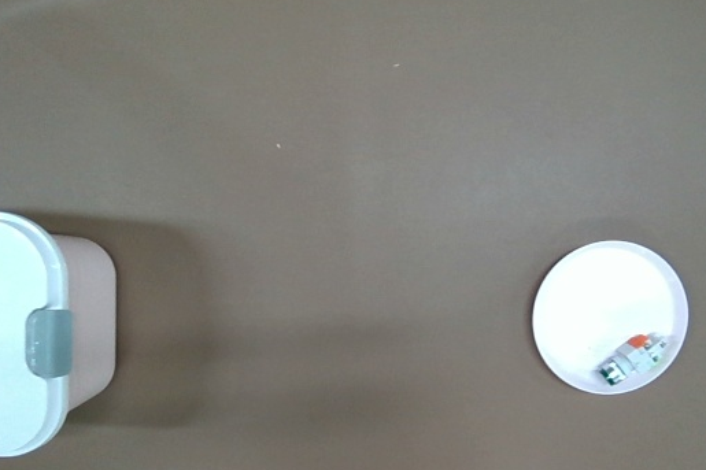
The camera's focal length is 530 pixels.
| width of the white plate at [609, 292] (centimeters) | 18.6 |
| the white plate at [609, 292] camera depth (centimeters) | 64.1 |
